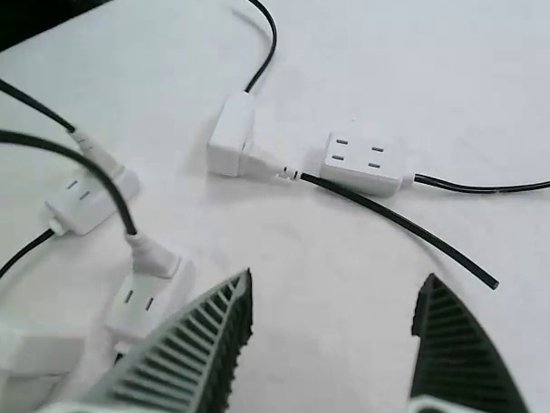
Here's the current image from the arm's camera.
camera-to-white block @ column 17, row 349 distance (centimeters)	16.4
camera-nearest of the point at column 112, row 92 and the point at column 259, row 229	point at column 259, row 229
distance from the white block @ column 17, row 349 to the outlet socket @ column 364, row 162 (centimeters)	18.0
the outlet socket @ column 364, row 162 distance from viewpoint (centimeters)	22.0
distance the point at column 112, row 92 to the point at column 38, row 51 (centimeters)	6.3
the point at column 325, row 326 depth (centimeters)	19.6
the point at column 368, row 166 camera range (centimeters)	22.0
